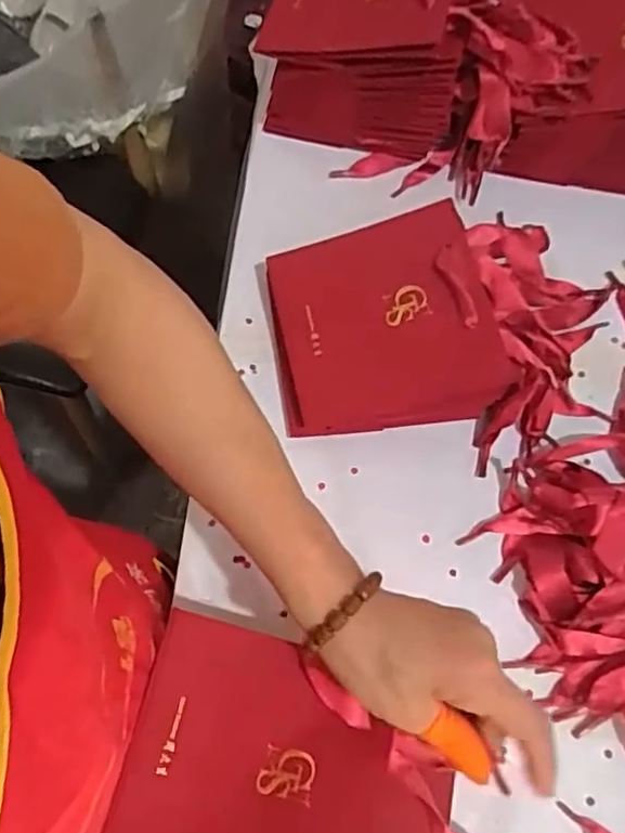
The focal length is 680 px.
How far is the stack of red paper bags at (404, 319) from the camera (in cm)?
48.3
